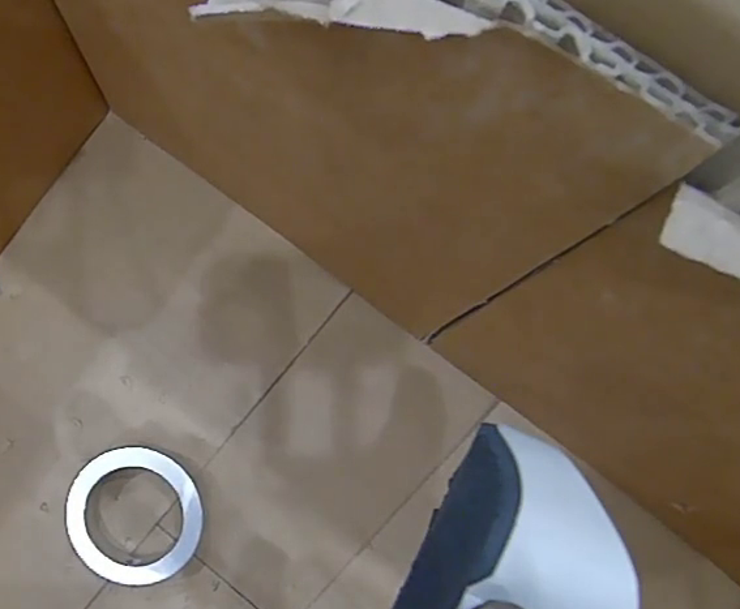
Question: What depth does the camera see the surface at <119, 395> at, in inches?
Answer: 8.6

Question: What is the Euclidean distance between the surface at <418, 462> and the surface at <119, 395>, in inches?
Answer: 4.3

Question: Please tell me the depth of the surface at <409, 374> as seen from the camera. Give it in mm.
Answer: 234

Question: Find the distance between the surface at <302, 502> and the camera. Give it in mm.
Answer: 221

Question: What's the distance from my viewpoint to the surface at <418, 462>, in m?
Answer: 0.229

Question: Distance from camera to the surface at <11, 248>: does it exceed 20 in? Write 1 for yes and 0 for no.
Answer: 0

